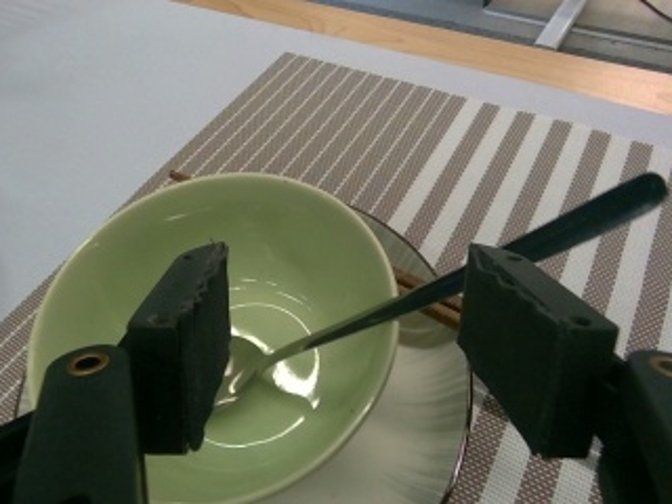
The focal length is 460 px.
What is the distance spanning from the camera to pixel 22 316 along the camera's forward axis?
0.233 metres

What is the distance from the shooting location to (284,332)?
20.2 cm

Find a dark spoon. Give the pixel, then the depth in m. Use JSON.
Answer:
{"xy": [450, 280], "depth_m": 0.110}

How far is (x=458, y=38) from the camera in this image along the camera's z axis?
40.0 cm

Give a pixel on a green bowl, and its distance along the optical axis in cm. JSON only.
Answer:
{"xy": [297, 292], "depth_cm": 20.3}

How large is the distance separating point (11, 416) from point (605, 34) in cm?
179.5

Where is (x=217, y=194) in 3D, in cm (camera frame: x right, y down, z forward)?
(-4.9, -2.4, 18.5)

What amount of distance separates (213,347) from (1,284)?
232mm

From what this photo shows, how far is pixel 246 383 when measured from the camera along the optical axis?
0.639ft

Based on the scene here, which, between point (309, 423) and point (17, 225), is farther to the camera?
point (17, 225)

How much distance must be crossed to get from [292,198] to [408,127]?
0.153m

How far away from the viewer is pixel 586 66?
1.213 feet

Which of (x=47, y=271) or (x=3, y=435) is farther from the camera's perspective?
(x=47, y=271)

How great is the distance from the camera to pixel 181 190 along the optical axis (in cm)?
18.1

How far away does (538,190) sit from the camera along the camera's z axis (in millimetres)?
267

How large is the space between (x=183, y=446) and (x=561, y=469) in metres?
0.167

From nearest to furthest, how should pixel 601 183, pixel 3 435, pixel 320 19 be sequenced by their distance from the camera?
pixel 3 435 < pixel 601 183 < pixel 320 19

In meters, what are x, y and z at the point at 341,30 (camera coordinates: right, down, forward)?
(0.004, -0.203, 0.417)

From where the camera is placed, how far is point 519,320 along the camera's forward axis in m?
0.081
